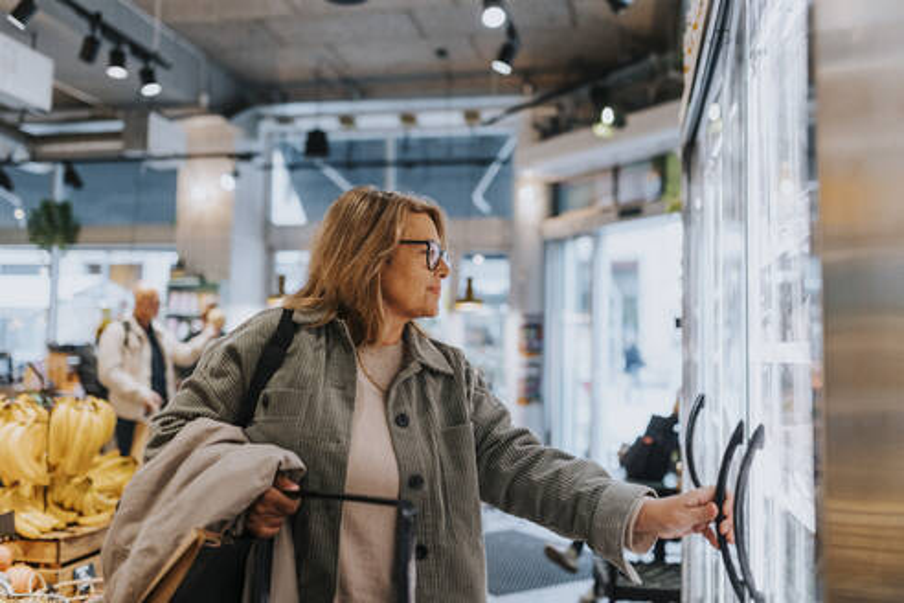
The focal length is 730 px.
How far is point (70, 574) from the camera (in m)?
2.36
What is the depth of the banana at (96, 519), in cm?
255.5
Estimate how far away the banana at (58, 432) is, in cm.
251.4
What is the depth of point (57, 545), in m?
2.36
